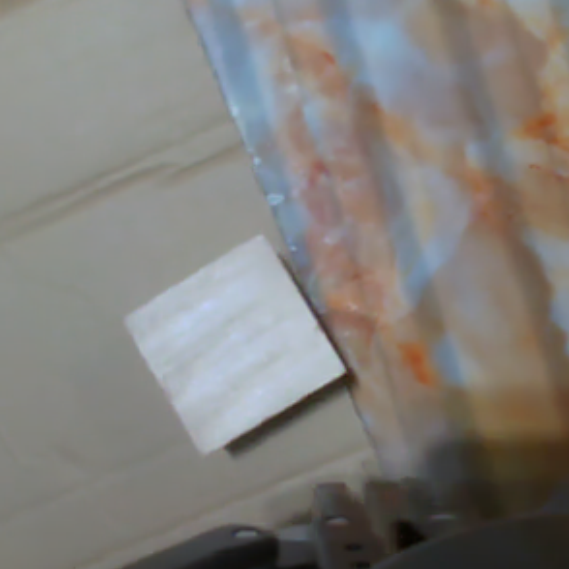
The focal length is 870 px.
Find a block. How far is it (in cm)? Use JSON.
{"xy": [231, 339], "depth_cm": 31.2}
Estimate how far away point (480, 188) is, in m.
0.369
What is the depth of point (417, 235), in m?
0.370
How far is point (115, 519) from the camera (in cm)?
37.2
